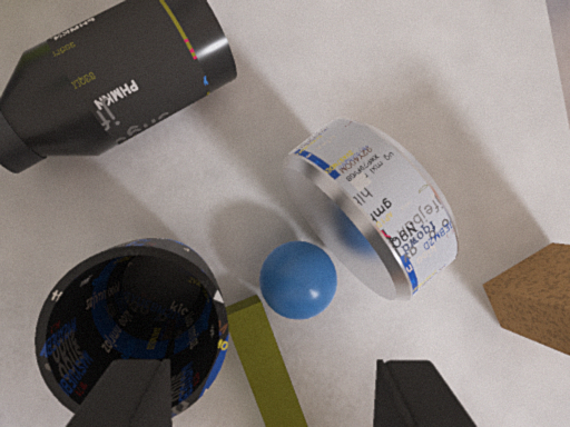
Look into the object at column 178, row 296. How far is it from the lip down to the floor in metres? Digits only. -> 0.086
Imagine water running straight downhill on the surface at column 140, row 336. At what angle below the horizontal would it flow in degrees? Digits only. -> 83
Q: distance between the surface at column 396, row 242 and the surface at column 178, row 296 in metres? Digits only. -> 0.120
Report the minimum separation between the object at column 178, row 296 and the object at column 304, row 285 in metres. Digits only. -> 0.023
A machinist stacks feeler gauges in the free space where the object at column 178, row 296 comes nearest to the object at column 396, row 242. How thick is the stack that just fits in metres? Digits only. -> 0.052
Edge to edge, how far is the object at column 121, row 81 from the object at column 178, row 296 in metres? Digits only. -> 0.042
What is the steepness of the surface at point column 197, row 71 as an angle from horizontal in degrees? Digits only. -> 49
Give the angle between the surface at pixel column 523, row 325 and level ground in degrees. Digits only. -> 90
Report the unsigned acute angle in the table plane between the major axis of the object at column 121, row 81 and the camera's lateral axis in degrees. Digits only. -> 32
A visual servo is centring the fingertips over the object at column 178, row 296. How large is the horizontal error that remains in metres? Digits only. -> 0.035
